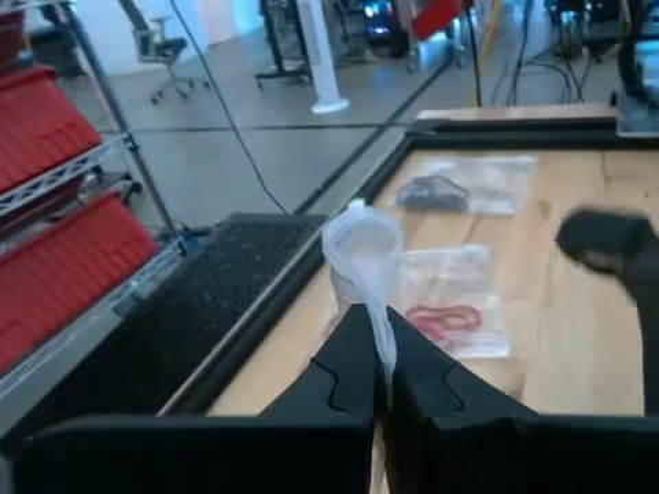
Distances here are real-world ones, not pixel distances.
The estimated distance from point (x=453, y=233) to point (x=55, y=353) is 96.3 centimeters.
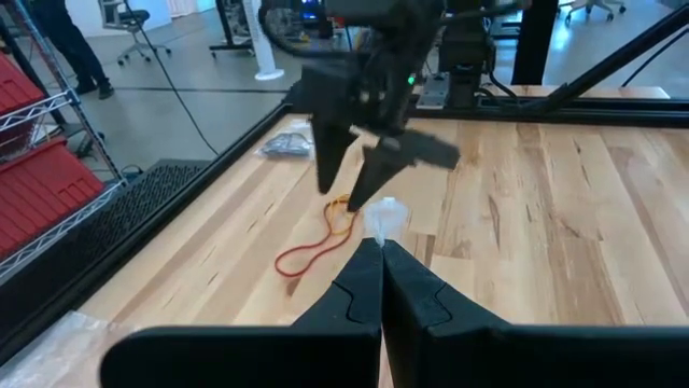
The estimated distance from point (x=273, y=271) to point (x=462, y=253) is 21.3 centimeters.
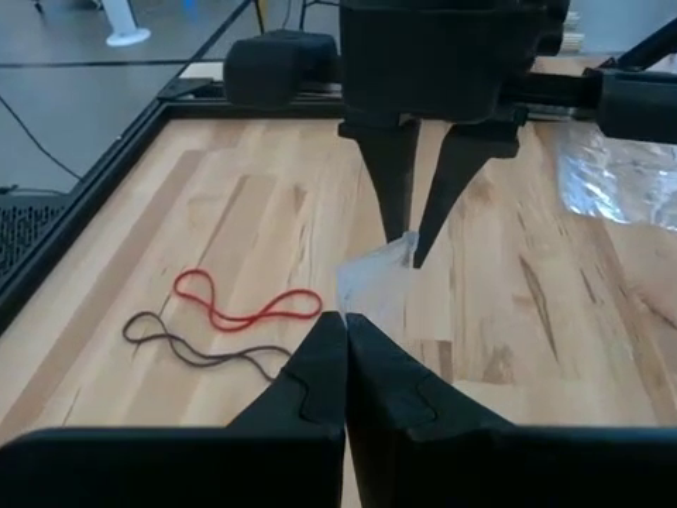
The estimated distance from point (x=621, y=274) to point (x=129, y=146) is 52.8 centimeters.
